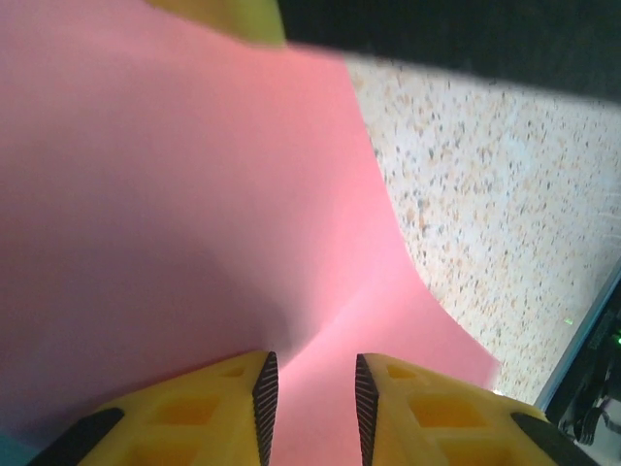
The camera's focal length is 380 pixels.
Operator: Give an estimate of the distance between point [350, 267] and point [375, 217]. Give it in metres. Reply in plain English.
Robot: Approximately 0.016 meters.
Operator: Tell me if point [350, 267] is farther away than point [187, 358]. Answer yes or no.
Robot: yes
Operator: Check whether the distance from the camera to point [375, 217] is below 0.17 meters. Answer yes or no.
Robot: yes
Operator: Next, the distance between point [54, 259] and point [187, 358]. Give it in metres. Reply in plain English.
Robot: I get 0.034 meters.
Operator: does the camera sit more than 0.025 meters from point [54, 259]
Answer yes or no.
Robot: yes
